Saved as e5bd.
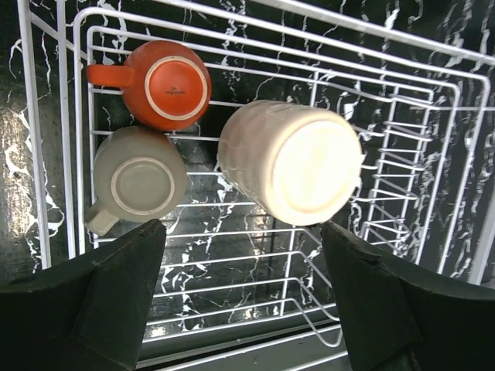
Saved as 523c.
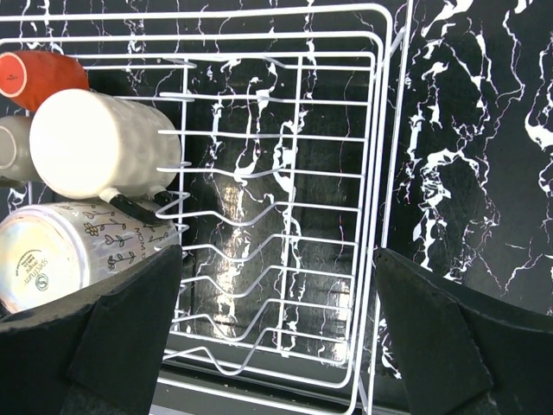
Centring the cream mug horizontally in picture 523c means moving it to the right.
